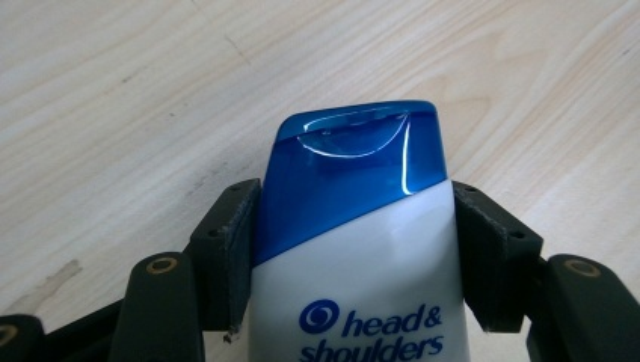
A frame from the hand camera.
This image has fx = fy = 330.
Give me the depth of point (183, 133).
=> Around 14.2 centimeters
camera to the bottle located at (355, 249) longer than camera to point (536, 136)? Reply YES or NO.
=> NO
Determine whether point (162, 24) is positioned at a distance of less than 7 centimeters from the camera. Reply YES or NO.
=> NO
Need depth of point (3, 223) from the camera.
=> Around 13.0 centimeters
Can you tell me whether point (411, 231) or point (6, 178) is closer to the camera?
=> Point (411, 231)
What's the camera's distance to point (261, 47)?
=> Around 15.3 centimeters
